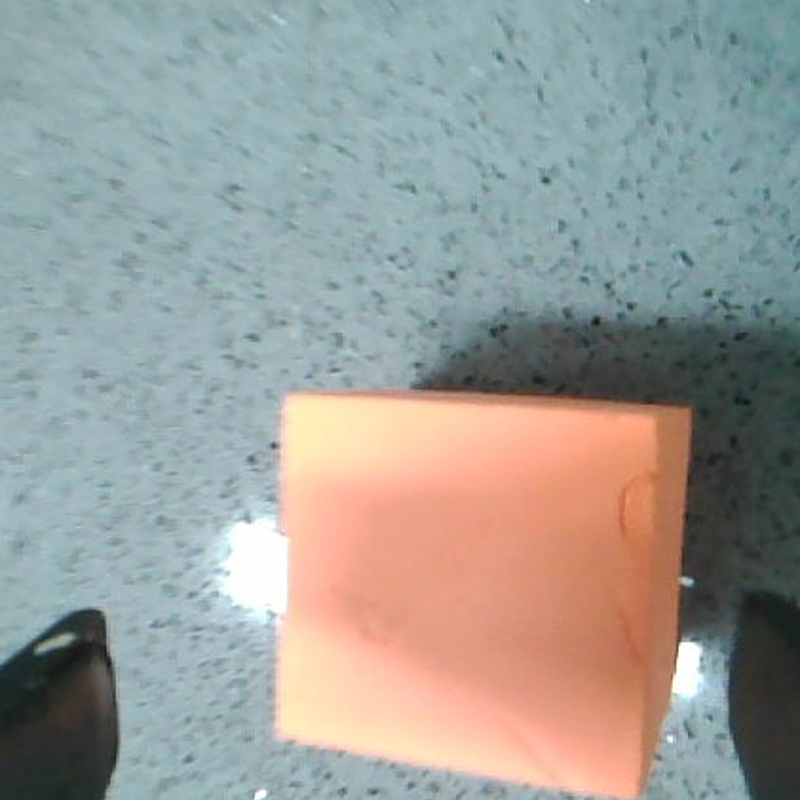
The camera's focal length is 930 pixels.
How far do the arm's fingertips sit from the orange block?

3.1 centimeters

